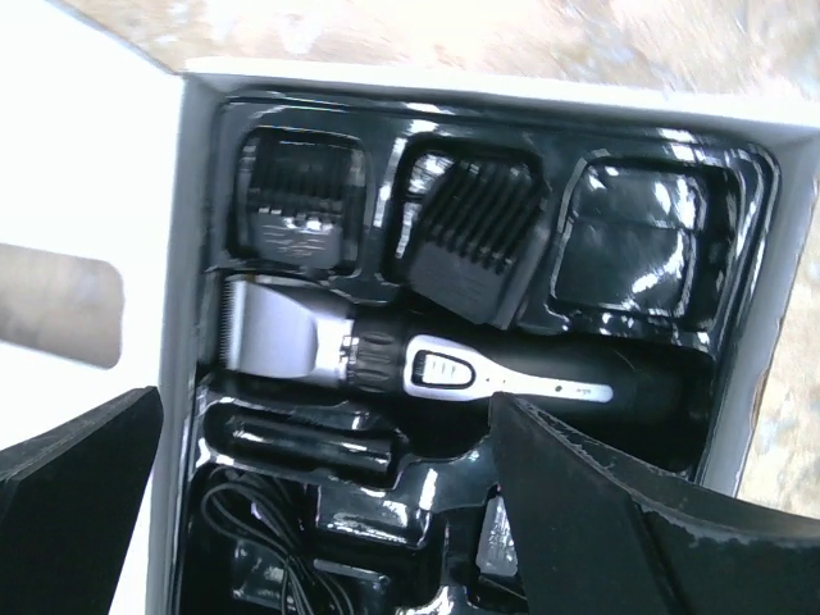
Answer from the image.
narrower than 0.9 inches, the black comb attachment at (300, 195)? No
